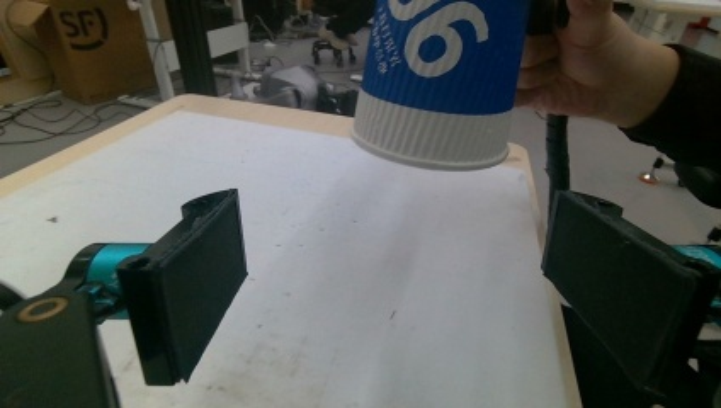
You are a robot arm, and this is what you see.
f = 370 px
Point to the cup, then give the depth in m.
(441, 77), 0.144 m

